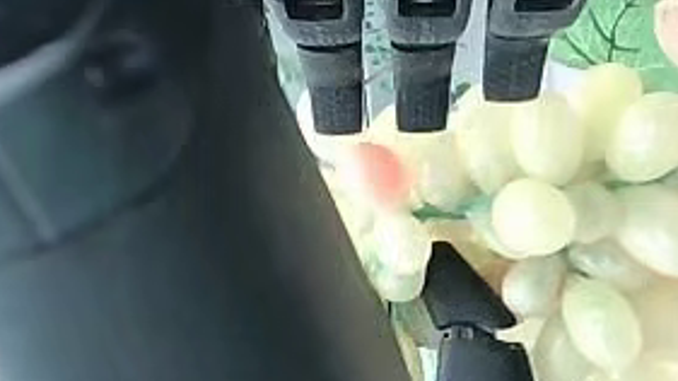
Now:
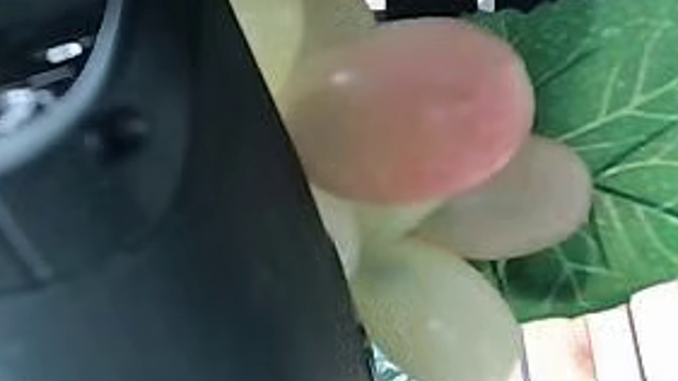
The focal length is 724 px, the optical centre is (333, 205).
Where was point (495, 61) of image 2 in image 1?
moved
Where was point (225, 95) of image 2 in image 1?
on the gripper
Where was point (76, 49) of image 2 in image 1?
moved
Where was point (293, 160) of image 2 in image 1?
on the gripper
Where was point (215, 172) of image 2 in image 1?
on the gripper
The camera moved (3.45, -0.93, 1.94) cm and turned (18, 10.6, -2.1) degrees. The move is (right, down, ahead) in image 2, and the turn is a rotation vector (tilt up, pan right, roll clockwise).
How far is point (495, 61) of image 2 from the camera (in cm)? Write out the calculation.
In image 1: it moved, so can't triangulate
Estimated depth ≈ 9.5 cm
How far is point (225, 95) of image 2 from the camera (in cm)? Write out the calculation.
In image 1: it moves with the camera, so can't triangulate
Estimated depth ≈ 5.9 cm
